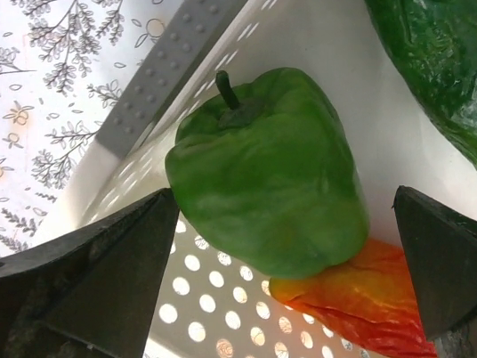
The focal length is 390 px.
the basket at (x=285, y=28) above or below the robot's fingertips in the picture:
above
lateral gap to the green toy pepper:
0.8 centimetres left
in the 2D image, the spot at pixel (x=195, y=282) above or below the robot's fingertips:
below
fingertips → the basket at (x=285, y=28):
8.1 centimetres
